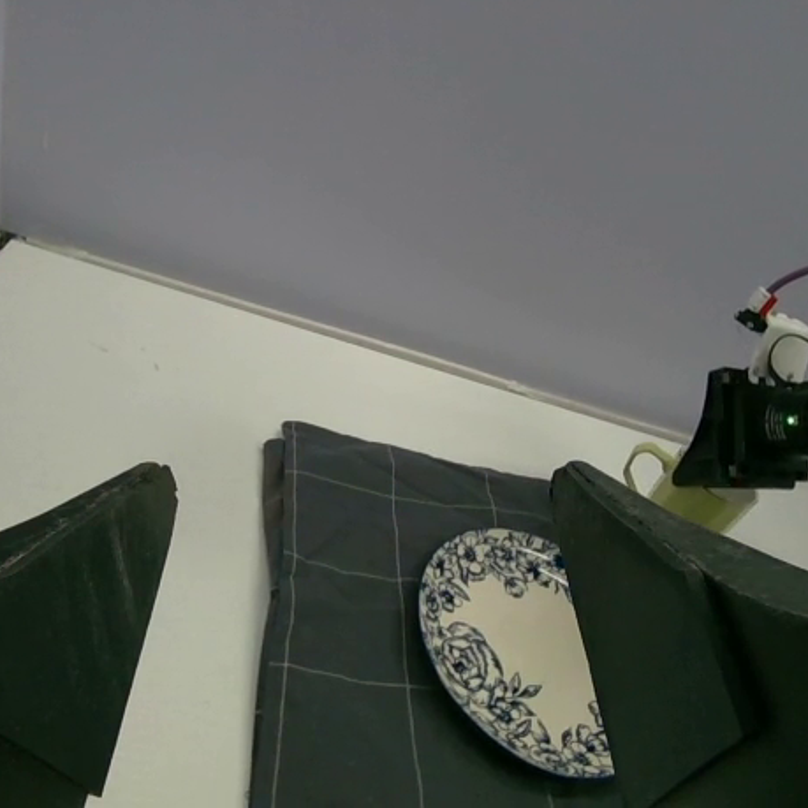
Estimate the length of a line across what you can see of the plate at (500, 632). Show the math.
Actual size: about 19.4 cm
Opposite edges: (475, 532), (535, 766)
Size in pixels = sqrt((535 - 475)^2 + (766 - 532)^2) = 242 px
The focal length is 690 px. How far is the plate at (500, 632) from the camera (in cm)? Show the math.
Depth = focal length * actual size / size in pixels = 690 * 19.4 / 242 = 55.3 cm
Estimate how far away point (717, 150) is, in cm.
70.1
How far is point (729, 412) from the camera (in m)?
0.57
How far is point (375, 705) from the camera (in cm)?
46.9
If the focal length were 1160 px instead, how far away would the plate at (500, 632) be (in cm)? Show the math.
Depth = focal length * actual size / size in pixels = 1160 * 19.4 / 242 = 93.0 cm
